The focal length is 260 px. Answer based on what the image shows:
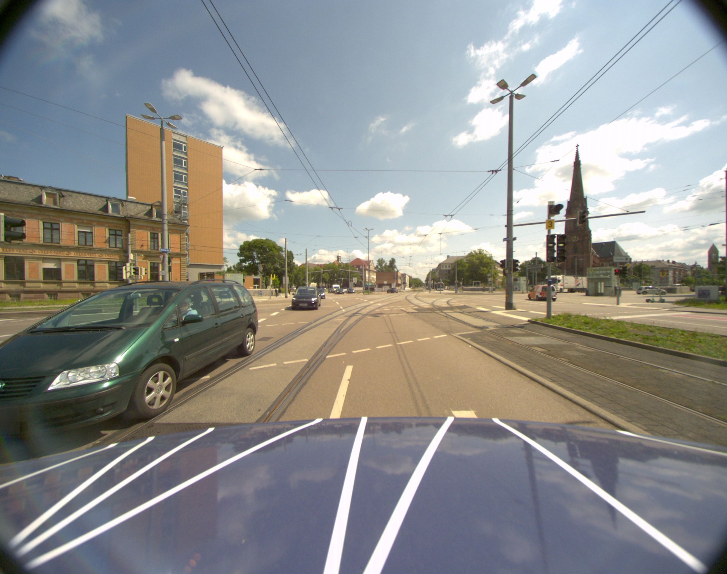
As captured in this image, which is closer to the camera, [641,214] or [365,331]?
[365,331]

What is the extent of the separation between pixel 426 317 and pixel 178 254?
126 feet

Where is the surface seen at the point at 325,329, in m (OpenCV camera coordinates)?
(-1.57, 1.60, 10.24)

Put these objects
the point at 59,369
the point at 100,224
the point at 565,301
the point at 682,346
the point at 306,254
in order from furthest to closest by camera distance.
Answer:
1. the point at 306,254
2. the point at 100,224
3. the point at 565,301
4. the point at 682,346
5. the point at 59,369

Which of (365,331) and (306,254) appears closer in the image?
(365,331)

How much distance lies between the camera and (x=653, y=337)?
24.9ft

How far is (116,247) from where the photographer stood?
109 ft

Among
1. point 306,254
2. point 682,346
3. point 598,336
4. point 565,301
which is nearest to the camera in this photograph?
point 682,346

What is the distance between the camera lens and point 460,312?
17.1 meters

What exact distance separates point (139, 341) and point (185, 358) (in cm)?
68

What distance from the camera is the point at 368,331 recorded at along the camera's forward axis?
31.7ft

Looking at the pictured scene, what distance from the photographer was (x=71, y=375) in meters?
2.59

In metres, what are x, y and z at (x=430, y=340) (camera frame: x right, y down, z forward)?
(2.06, 1.59, 7.98)

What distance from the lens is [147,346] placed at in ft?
10.3

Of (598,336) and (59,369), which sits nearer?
(59,369)

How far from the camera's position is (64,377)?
256cm

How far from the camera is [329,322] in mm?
12412

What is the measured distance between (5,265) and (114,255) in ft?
27.8

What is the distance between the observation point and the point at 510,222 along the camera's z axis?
15.7m

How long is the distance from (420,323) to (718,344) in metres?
8.45

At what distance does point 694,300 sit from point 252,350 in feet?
108

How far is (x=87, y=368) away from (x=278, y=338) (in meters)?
5.94

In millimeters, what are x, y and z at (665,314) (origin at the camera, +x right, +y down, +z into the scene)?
(19236, 1581, 16320)
